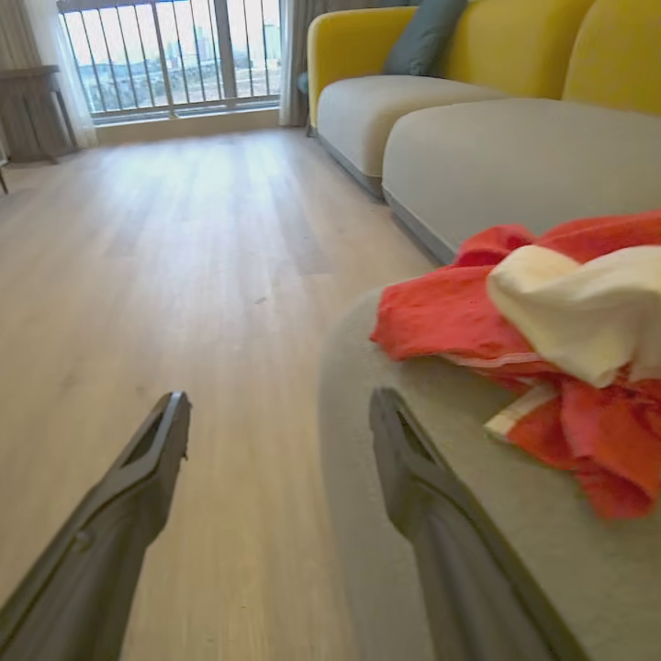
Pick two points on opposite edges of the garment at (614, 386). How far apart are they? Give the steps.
Physical size ≈ 16.8 cm
Opposite edges: (595, 219), (629, 517)
Apparent size = √((629 − 595)² + (517 − 219)²) = 300 px
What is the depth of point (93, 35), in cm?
331.7
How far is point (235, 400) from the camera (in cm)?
89.5
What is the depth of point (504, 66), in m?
1.747
